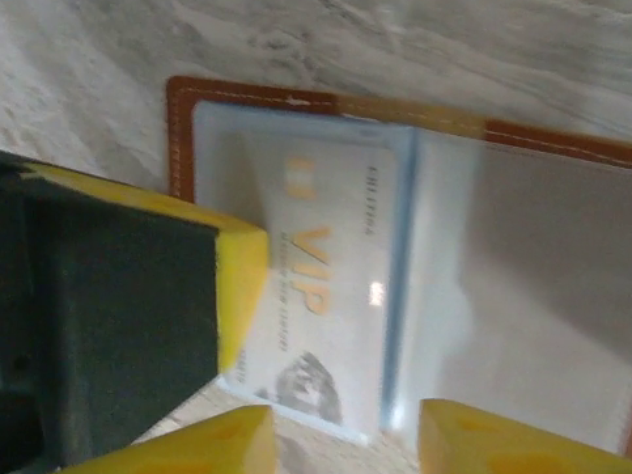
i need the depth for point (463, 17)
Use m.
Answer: 0.120m
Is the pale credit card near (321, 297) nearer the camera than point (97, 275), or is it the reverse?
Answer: Point (97, 275)
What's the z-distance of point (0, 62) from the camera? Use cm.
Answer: 19.5cm
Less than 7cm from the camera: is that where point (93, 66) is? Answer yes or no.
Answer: No
